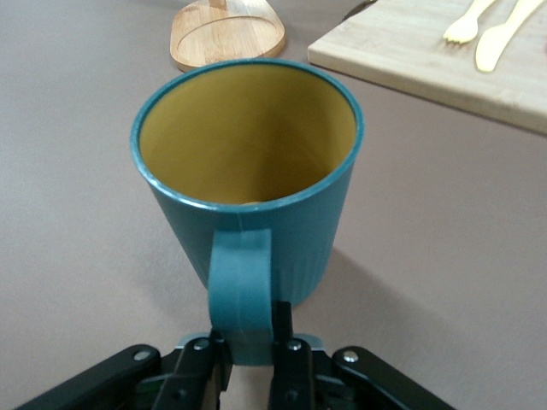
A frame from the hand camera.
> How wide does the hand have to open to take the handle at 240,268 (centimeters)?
1.8 cm
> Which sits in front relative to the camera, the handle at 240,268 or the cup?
the handle
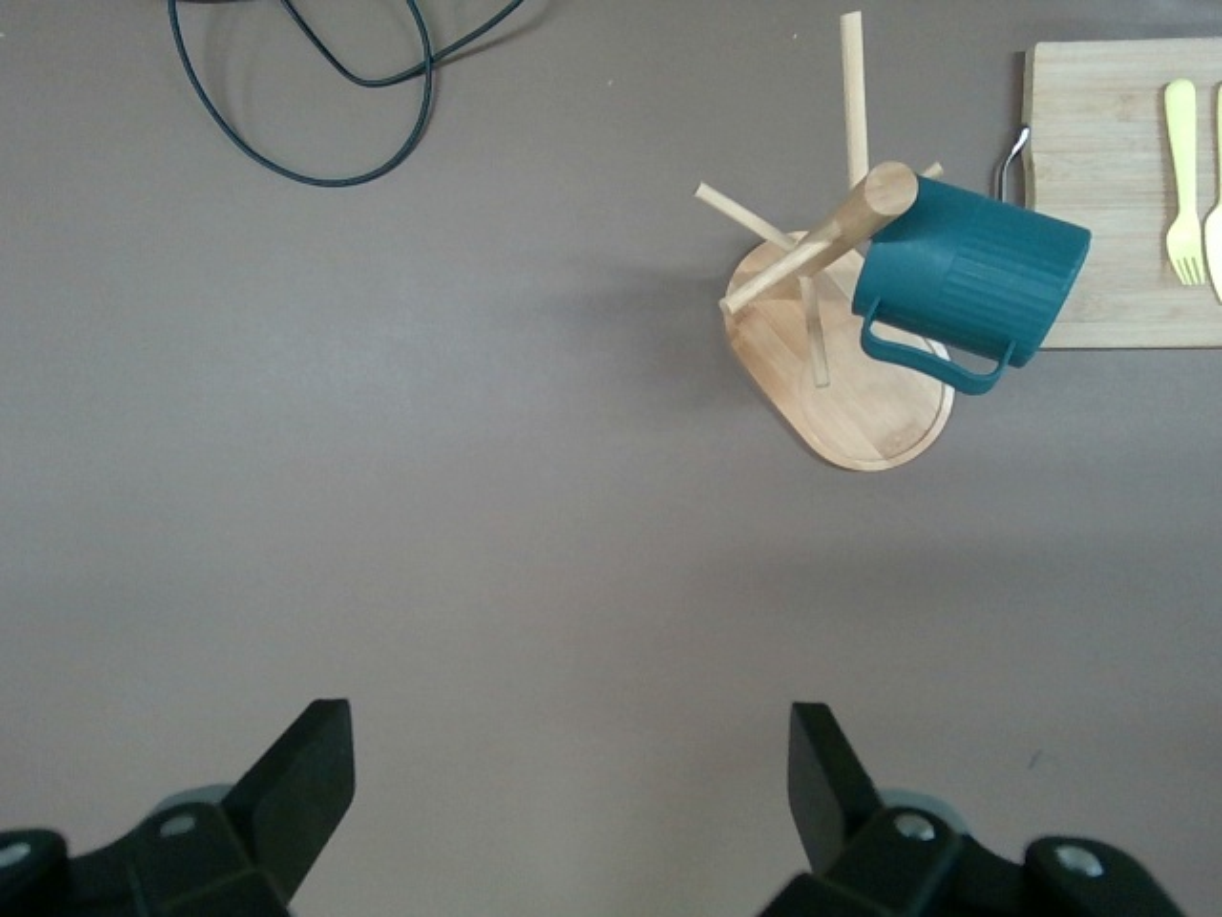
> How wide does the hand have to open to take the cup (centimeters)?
9.5 cm
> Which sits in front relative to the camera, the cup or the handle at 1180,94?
the cup
